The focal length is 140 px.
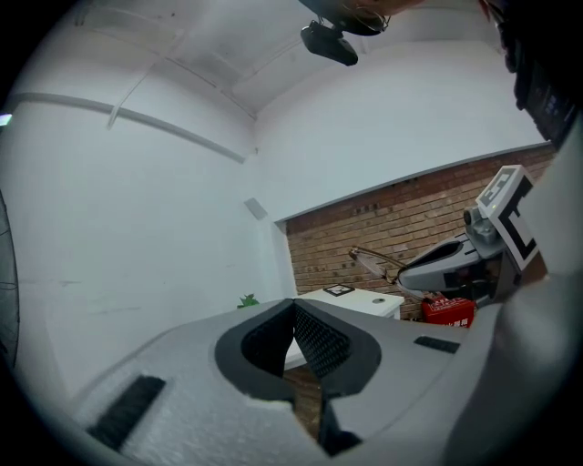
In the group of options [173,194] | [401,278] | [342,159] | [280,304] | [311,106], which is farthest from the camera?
[311,106]

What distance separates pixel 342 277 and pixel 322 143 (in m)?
1.18

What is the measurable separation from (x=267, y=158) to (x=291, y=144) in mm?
316

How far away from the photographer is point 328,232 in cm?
117.8

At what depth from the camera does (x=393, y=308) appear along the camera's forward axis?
49.7 centimetres

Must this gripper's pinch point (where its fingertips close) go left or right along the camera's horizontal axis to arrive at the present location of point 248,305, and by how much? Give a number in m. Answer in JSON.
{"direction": "left", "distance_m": 0.259}

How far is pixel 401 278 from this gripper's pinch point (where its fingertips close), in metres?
0.14

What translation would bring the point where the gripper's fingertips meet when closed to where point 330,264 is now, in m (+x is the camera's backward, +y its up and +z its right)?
(-1.041, -0.223, 0.327)

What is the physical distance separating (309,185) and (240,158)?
0.81 m

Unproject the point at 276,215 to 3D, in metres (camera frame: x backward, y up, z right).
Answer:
(-1.299, 0.167, -0.145)

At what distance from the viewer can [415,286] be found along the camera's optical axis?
0.12 meters

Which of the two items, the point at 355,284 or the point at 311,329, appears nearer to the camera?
the point at 311,329

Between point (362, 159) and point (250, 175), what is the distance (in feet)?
3.45

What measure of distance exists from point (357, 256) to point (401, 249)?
0.98m

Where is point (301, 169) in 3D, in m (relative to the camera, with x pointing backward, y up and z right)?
(-1.174, 0.570, 0.085)

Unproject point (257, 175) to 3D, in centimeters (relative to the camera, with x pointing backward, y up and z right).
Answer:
(-137.8, 61.5, -36.6)

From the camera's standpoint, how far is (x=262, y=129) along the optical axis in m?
1.51

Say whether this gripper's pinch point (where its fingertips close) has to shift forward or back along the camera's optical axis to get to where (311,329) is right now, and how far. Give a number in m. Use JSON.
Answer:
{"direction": "back", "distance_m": 0.036}

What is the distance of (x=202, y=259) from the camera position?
822 millimetres

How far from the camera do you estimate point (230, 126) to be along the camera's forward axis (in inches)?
47.98

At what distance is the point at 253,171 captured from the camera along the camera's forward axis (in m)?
1.36

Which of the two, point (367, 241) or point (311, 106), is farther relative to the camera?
point (311, 106)

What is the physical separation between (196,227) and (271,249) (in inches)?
25.91

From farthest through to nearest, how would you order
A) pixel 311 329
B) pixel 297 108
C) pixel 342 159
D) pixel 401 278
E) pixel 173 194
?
pixel 297 108, pixel 342 159, pixel 173 194, pixel 401 278, pixel 311 329

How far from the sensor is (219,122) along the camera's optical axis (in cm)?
109.4

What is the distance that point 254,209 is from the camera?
128.3 centimetres

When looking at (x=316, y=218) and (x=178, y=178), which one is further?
(x=316, y=218)
